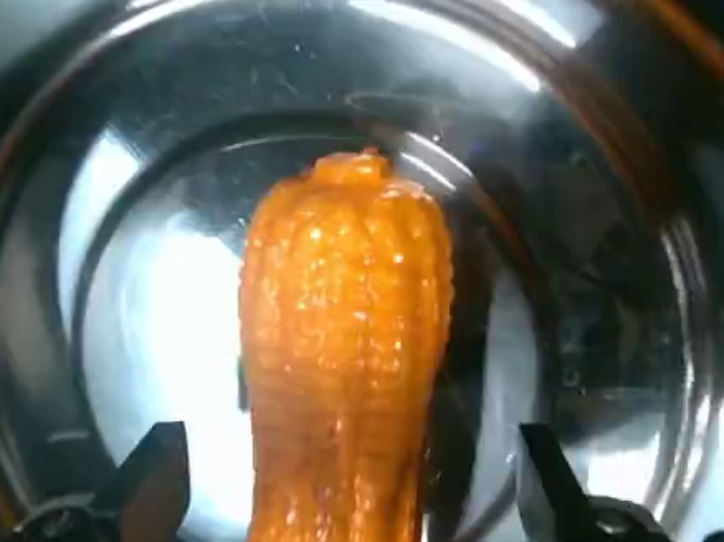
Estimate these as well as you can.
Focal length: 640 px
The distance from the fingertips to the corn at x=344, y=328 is 48 mm.
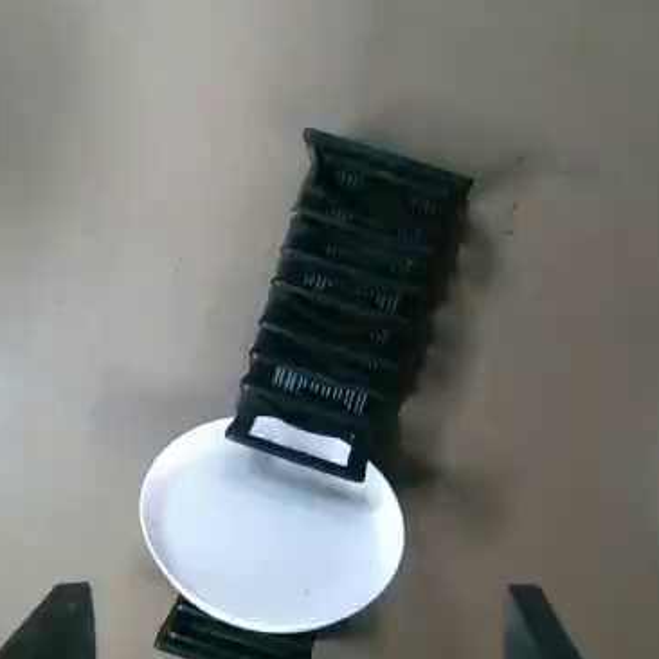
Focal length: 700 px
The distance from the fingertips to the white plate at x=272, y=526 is 353 mm.
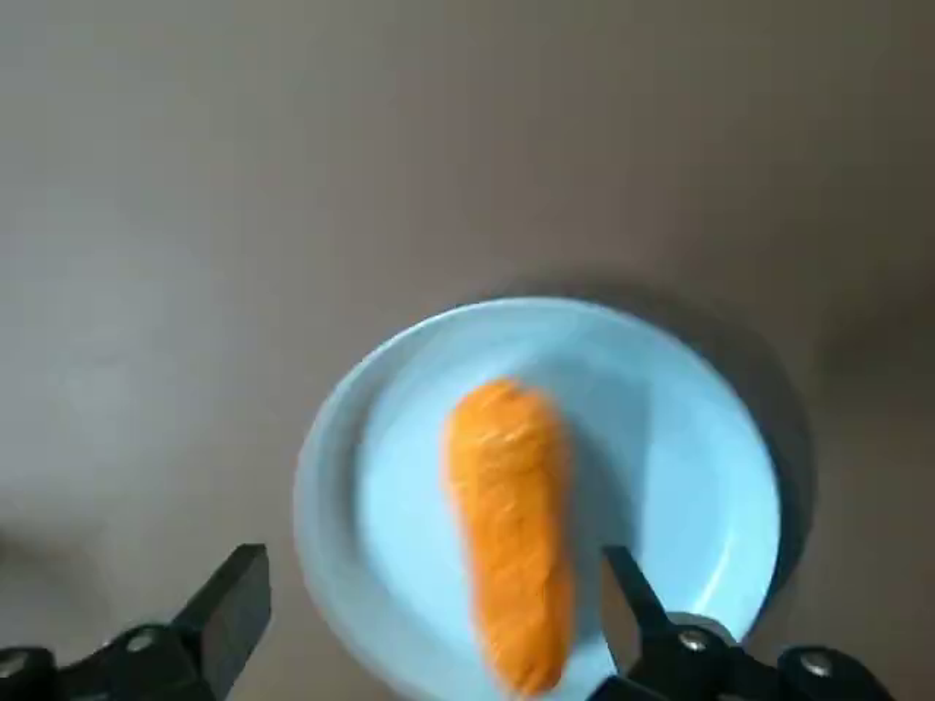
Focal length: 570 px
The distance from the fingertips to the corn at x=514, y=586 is 67 mm.
